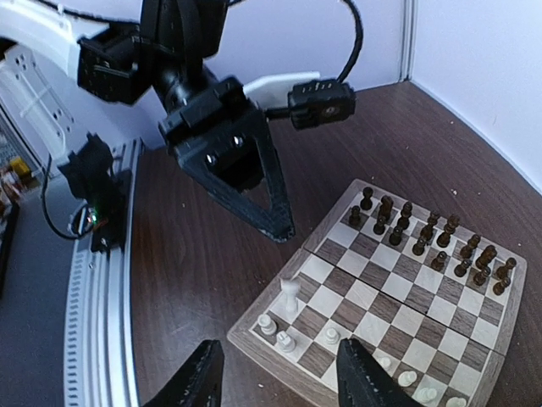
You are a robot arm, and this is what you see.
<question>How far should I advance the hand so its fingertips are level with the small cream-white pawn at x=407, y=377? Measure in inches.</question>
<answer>approximately 2.9 inches</answer>
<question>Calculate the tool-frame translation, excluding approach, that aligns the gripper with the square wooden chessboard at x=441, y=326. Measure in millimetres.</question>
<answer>right 180 millimetres, then down 142 millimetres</answer>
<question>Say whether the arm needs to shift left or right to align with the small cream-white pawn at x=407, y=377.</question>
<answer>right</answer>
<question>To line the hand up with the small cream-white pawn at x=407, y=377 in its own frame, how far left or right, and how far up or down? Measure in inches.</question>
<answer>right 5.0 inches, then down 6.2 inches</answer>
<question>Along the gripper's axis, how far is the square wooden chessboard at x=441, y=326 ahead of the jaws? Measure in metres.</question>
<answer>approximately 0.119 metres</answer>
